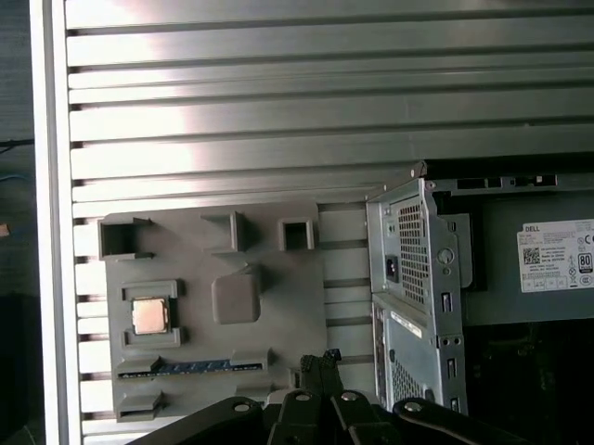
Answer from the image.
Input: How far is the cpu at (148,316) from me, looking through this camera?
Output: 0.357 m
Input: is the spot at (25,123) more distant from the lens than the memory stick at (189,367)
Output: yes
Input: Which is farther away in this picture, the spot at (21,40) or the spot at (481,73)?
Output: the spot at (21,40)
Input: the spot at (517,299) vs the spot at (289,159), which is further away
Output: the spot at (289,159)
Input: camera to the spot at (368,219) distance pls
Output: 0.377 m
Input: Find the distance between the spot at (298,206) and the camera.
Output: 0.379 m
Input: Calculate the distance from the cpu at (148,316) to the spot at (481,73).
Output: 0.427 m
